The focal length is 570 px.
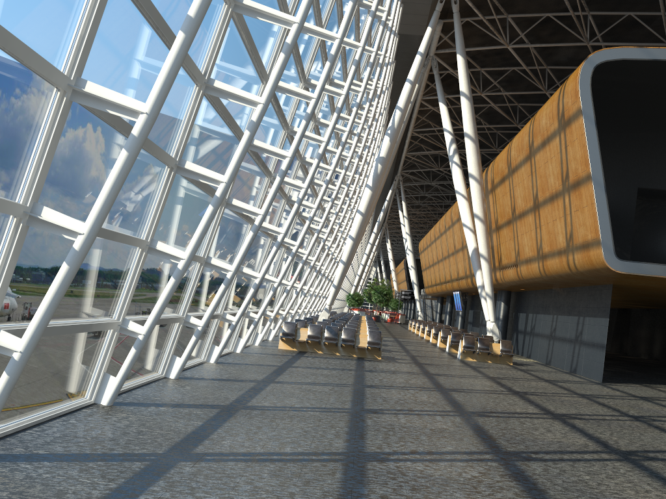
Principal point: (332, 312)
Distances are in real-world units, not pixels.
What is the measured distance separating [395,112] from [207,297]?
1542cm

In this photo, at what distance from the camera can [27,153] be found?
4.68 meters

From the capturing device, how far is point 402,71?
98.8 feet

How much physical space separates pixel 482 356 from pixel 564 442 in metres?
13.0

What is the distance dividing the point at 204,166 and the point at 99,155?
3081mm

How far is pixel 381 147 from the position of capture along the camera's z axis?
2406 centimetres

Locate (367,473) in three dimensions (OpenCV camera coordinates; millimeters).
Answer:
(346, 1609, 5701)

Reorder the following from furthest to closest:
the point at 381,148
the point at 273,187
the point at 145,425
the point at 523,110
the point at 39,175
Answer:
the point at 523,110 → the point at 381,148 → the point at 273,187 → the point at 145,425 → the point at 39,175

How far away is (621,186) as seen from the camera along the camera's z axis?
19.6m

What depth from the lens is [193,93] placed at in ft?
24.2

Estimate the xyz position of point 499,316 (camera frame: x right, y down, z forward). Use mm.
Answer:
(8306, 219, 28549)

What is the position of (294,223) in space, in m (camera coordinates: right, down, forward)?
(-1.21, -2.82, 18.27)

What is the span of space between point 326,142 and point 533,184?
8.56 metres

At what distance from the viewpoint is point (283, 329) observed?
18142 mm

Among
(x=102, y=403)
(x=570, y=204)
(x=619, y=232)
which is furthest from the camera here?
(x=619, y=232)

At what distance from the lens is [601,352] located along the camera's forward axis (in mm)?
17773

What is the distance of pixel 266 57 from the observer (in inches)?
383

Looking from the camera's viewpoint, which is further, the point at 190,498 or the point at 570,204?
the point at 570,204

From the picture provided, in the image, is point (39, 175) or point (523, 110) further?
point (523, 110)

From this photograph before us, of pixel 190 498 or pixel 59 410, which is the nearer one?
pixel 190 498

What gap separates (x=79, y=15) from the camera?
15.4 feet

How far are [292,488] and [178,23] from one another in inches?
201

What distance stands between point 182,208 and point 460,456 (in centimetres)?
522
